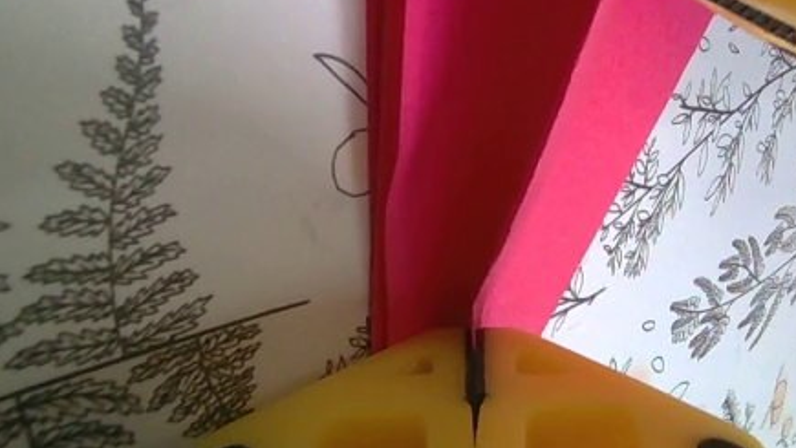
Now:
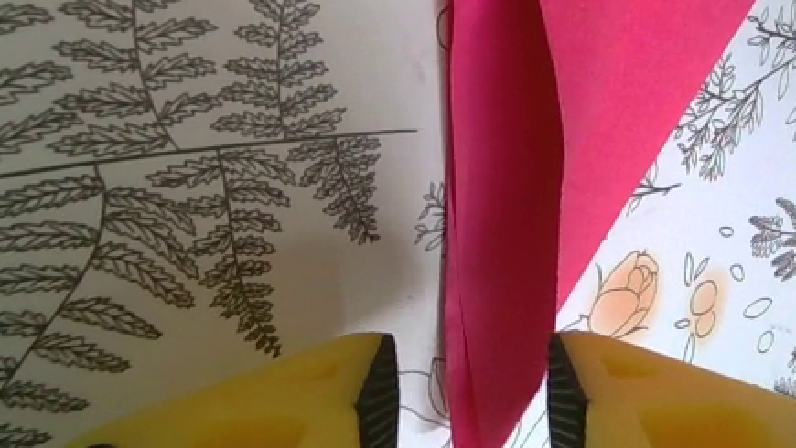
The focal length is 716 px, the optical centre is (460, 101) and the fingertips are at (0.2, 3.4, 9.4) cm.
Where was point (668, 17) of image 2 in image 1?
[605, 105]
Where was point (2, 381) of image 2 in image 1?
out of view
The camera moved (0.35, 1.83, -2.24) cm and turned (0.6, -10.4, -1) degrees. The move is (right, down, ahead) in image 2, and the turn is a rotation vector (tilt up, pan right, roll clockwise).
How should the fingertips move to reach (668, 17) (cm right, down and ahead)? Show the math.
Match in image 1: (605, 105)
Lens distortion: small
Without the rotation = (605, 105) rotated by (-0.6, 10.4, 1) degrees = (747, 117)
Disparity in y = 117 − 17 = 100 px
Pixels from centre = 117 − 101 = 16 px
Depth = (focal length × move down − pixels from centre × move ahead) / disparity = (716 × 1.83 − 16 × (-2.24)) / 100 = (1310.28 − (-35.84)) / 100 = 1346.12 / 100 = 13.5 cm
Right of the camera = (x − centre x) × depth / focal length = (668 − 460) × 13.5 / 716 = 3.9 cm
Down from the camera = (y − centre y) × depth / focal length = (17 − 101) × 13.5 / 716 = -1.6 cm
Offset = (right, down, depth) − fingertips = (3.9, -1.6, 13.5) − (0.2, 3.4, 9.4) = (3.7, -5.0, 4.1) cm
Between the fingers? no
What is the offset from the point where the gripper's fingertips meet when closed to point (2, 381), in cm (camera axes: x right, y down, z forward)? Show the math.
Match in image 1: out of view, so can't triangulate
Depth ≈ 7.5 cm
Right of the camera = (x − centre x) × depth / focal length = (2 − 460) × 7.5 / 716 = -4.8 cm
Down from the camera = (y − centre y) × depth / focal length = (381 − 101) × 7.5 / 716 = 2.9 cm
Offset = (right, down, depth) − fingertips = (-4.8, 2.9, 7.5) − (0.2, 3.4, 9.4) = (-5.0, -0.5, -1.9) cm
Between the fingers? no
